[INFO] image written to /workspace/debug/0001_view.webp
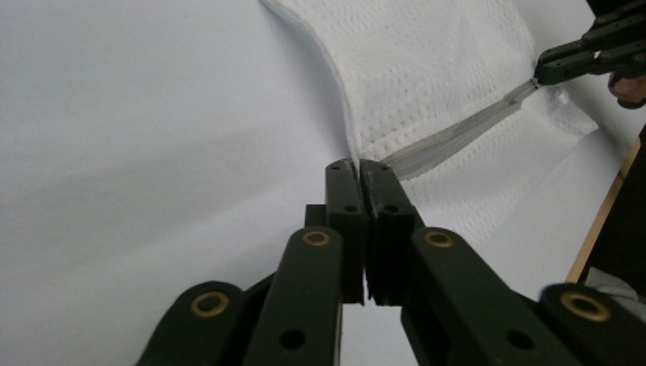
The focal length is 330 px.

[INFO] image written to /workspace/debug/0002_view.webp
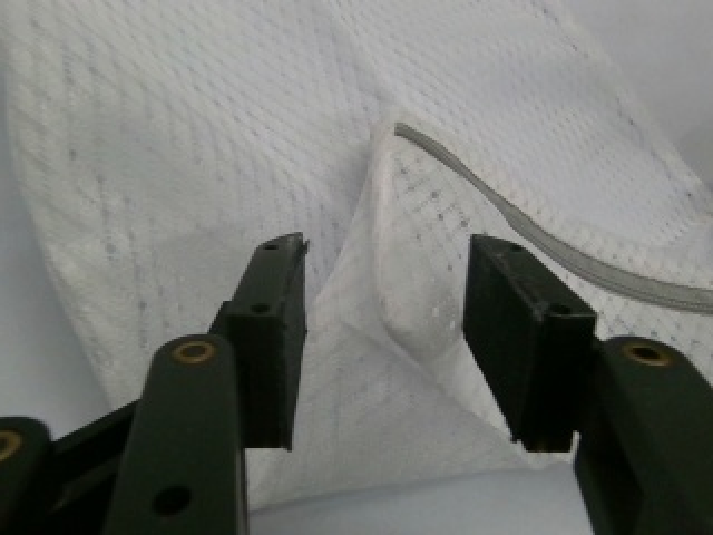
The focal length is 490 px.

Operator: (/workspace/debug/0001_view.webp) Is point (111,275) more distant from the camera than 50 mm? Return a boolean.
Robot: true
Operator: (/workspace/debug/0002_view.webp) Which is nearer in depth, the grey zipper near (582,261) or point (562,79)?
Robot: Of point (562,79) and the grey zipper near (582,261), the one nearer the lens is the grey zipper near (582,261).
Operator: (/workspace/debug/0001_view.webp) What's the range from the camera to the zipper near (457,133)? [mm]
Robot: The z-distance from the camera to the zipper near (457,133) is 230 mm.
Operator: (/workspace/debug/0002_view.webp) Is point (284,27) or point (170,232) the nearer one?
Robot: Of point (284,27) and point (170,232), nearest the camera position is point (170,232).
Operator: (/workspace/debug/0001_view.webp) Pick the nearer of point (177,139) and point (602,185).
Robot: Of point (177,139) and point (602,185), the shallower in depth is point (177,139).
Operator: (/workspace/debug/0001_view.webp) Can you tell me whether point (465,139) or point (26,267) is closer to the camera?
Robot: Between point (465,139) and point (26,267), the one that comes first in depth is point (26,267).
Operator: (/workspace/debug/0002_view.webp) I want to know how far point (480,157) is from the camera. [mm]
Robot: Relative to the camera, point (480,157) sits at a depth of 197 mm.
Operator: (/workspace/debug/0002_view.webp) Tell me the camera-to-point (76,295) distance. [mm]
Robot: The depth of point (76,295) is 122 mm.
